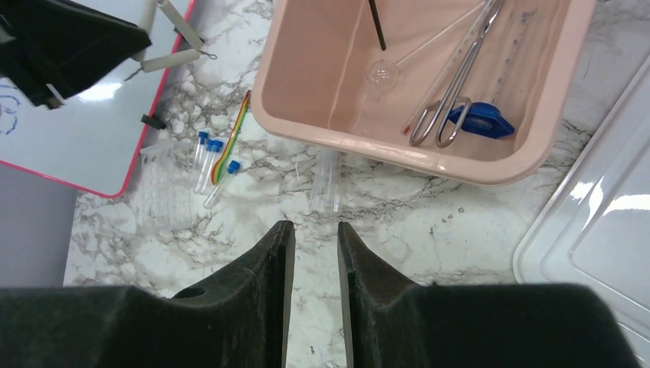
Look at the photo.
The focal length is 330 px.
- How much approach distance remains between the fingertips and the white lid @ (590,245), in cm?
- 5.0 cm
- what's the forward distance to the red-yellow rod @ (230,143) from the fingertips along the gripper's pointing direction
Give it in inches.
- 10.6 in
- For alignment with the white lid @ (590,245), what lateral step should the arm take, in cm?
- 21.6 cm to the right
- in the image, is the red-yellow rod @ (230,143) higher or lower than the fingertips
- higher
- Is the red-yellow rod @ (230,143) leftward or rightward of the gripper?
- left
